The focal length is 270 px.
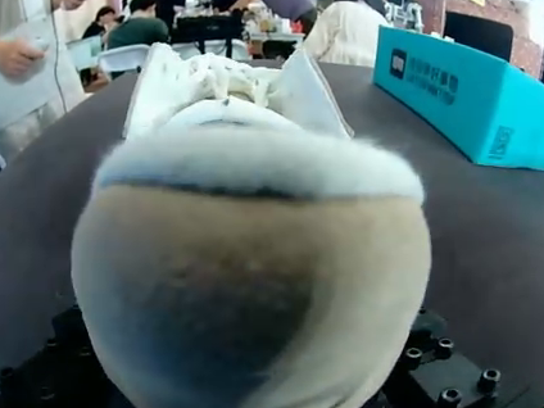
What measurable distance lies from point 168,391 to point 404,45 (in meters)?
0.547

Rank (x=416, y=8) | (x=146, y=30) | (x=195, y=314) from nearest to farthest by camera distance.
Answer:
(x=195, y=314) → (x=146, y=30) → (x=416, y=8)

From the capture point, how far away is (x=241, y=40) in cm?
111.4

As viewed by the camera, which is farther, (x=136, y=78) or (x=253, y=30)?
(x=253, y=30)

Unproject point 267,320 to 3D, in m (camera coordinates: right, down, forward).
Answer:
(0.000, 0.018, 0.040)

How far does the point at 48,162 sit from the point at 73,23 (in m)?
3.722

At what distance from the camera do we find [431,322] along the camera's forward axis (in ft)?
0.224

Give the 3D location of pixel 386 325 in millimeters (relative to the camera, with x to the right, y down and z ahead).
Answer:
(22, 23, 45)

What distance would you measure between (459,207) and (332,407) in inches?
9.14

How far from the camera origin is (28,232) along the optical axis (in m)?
0.160

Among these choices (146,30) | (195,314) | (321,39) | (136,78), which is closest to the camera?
(195,314)

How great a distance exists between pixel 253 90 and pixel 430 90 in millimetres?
346

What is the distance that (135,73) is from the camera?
0.623 metres

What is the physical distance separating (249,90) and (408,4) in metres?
4.507

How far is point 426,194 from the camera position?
0.222 metres

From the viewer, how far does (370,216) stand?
4.5cm

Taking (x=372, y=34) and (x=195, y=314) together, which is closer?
(x=195, y=314)

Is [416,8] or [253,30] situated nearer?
[253,30]

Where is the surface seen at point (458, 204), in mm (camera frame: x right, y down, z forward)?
(178, 2, 213)

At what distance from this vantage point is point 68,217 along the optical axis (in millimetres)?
179

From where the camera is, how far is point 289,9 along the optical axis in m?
2.016

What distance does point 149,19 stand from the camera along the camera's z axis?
123.8cm

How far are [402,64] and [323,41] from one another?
2.173 ft
